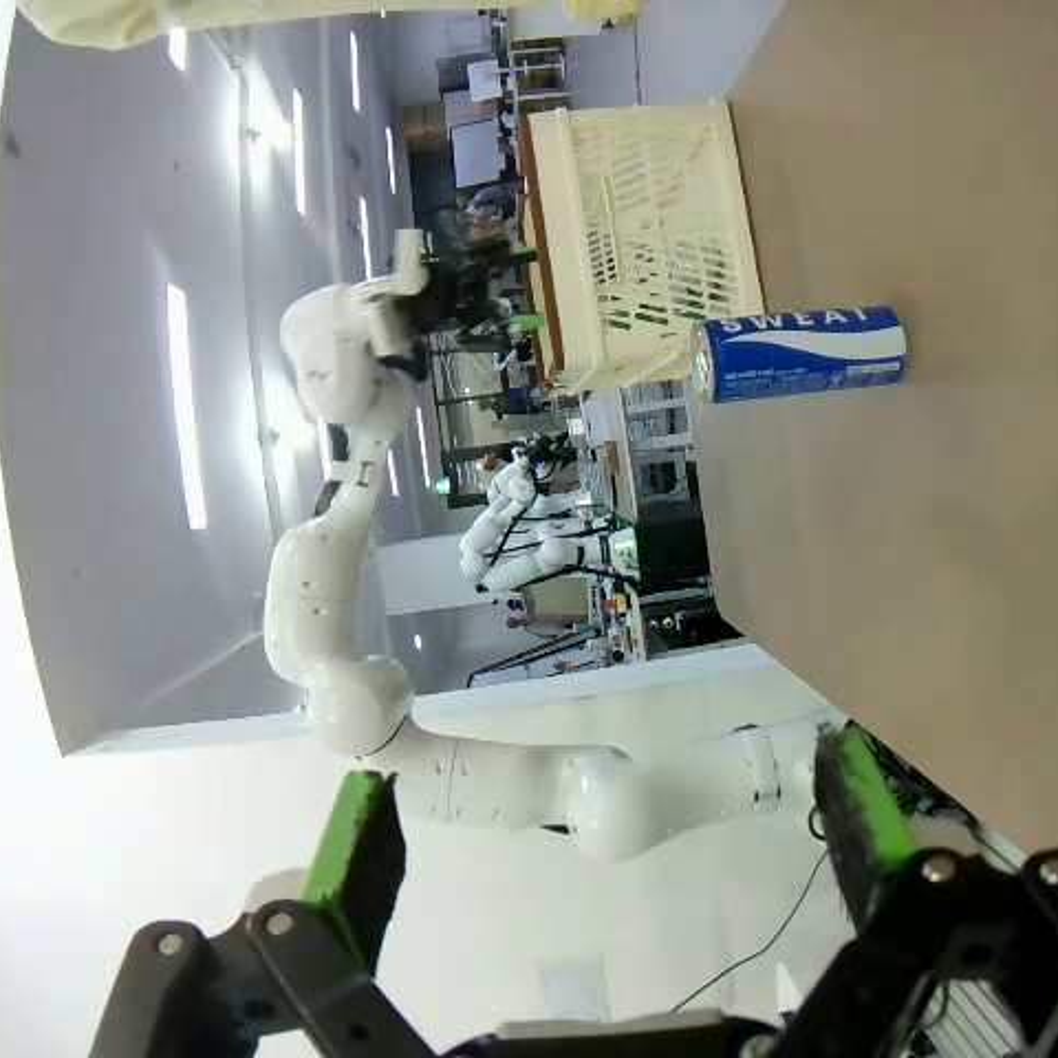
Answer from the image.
From the image, the width of the can is estimated at 49 millimeters.
The can is at a depth of 457 millimeters.
